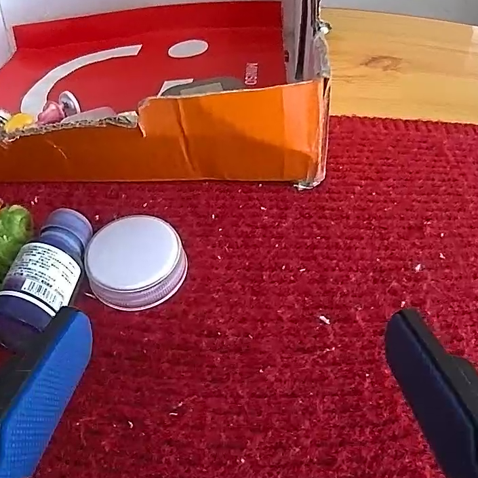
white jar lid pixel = (137, 263)
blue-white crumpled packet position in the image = no blue-white crumpled packet in view
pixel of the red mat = (375, 243)
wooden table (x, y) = (476, 66)
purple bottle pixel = (43, 276)
